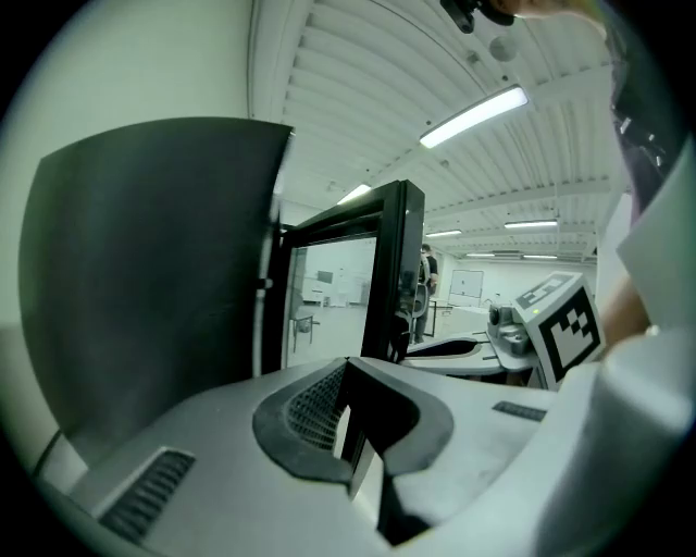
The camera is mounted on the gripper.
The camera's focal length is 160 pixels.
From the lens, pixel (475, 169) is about 2.10 m away.
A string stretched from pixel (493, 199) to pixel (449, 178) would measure 1.19 m.
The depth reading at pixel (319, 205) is 4.67 m.
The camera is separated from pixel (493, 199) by 2.66 m.
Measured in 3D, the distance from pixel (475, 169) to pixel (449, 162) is 0.50 m.
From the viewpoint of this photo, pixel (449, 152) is 1.94 m away.
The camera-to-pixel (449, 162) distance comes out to 2.17 m.
